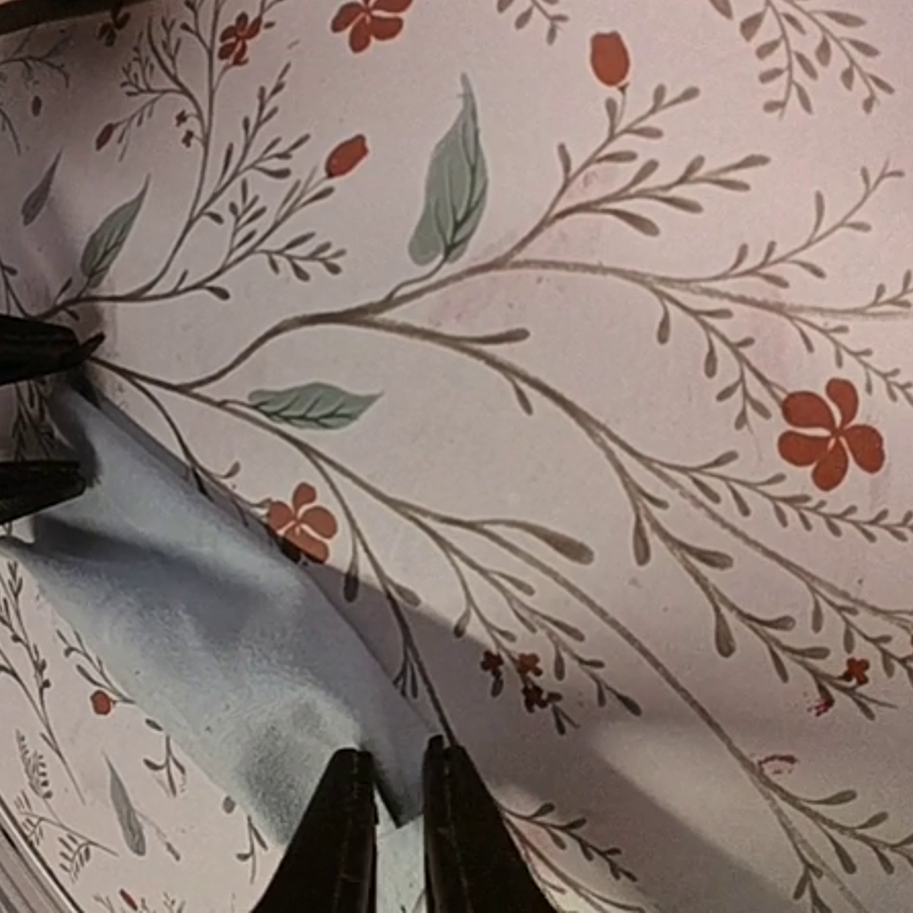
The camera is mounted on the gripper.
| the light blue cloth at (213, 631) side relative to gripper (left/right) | Left |
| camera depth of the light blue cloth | 13 cm |
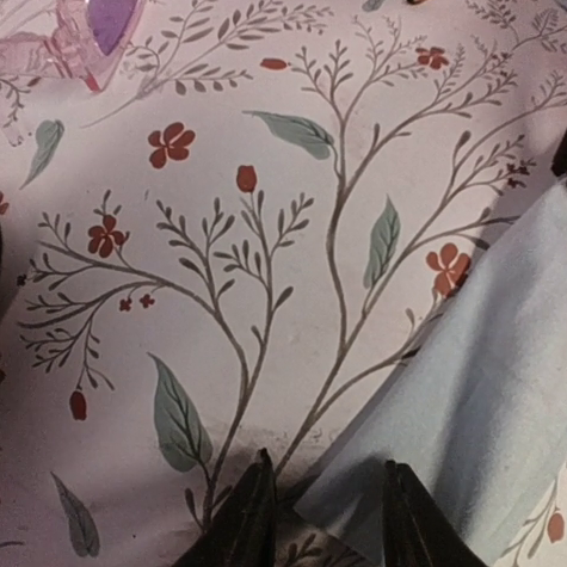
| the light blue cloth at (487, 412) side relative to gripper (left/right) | Right |
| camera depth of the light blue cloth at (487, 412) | 10 cm |
